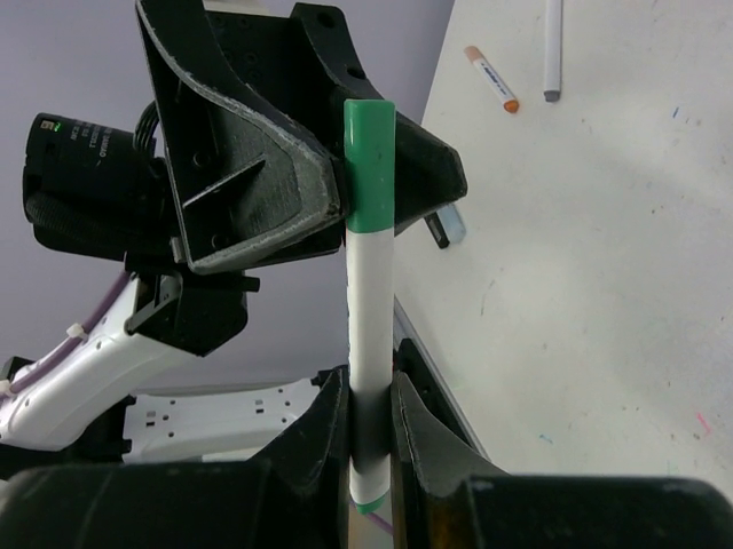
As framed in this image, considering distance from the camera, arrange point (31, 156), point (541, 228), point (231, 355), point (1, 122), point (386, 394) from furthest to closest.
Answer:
point (231, 355)
point (1, 122)
point (541, 228)
point (31, 156)
point (386, 394)

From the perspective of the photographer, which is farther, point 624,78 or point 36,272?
point 36,272

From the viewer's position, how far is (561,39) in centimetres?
38.1

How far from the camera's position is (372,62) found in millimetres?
600

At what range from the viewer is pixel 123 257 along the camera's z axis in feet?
0.842

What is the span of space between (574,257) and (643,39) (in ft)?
0.528

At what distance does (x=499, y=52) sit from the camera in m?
0.458

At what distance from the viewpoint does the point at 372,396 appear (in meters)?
0.121

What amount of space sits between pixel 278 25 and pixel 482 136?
34.1cm

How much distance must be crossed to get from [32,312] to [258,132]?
0.704m

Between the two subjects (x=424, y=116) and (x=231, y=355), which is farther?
(x=231, y=355)

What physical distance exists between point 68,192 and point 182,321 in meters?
0.100

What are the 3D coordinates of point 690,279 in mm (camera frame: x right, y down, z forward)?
(195, -1, 277)

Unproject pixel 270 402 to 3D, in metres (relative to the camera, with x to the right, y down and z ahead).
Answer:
(-0.112, 0.128, 0.479)

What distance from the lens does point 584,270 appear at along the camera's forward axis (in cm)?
35.4

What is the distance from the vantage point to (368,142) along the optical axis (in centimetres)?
10.0

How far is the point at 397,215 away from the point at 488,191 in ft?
1.196

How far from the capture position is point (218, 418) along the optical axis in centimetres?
45.4

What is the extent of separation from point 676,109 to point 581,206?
93mm

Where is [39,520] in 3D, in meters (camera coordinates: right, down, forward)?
(-0.027, 0.019, 0.035)

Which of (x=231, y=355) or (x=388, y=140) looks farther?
(x=231, y=355)

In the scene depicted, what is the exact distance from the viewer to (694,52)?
277 millimetres

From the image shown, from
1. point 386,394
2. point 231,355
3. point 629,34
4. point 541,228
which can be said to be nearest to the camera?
point 386,394
